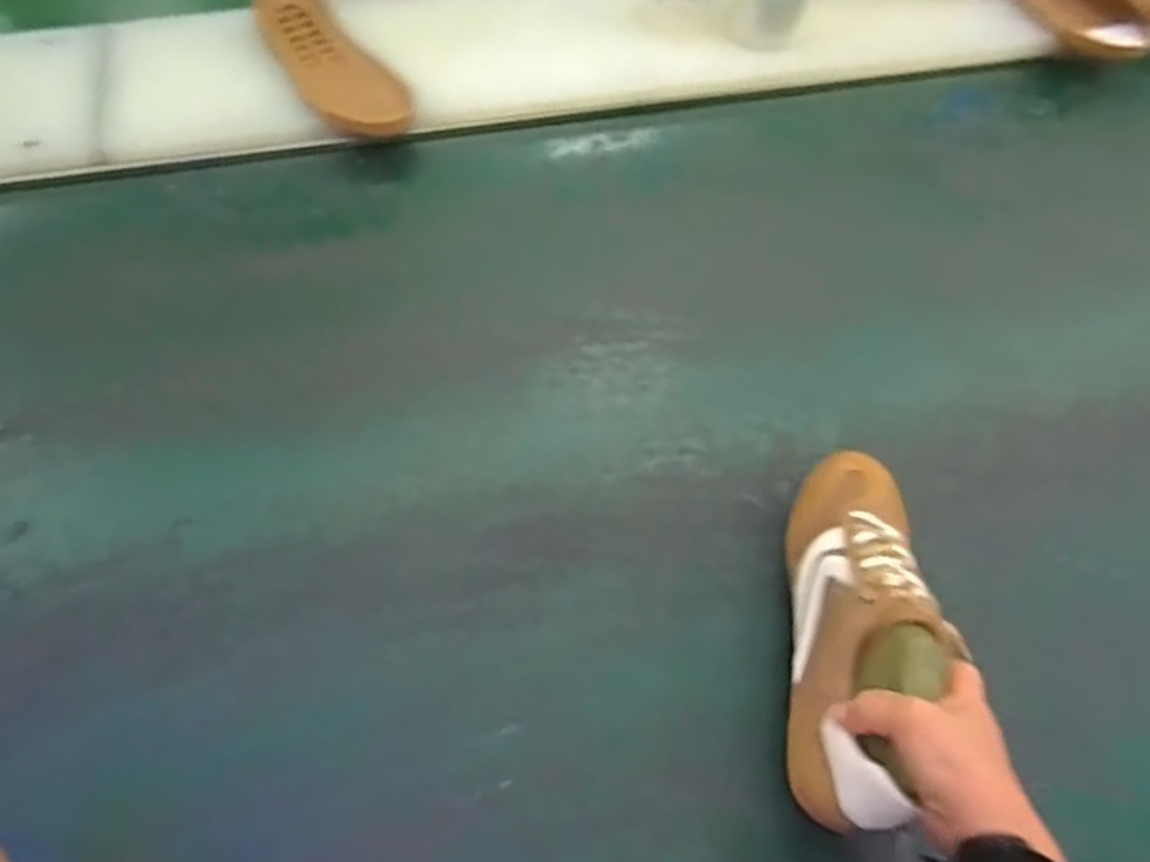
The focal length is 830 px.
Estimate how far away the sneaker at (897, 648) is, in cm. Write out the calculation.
Edge pixels: (870, 455), (875, 831)
Real size parallel to the image plane: about 25.6 cm
Size in pixels = sqrt((875 - 870)^2 + (831 - 455)^2) = 376 px
Depth = focal length * real size / size in pixels = 830 * 25.6 / 376 = 56.5 cm
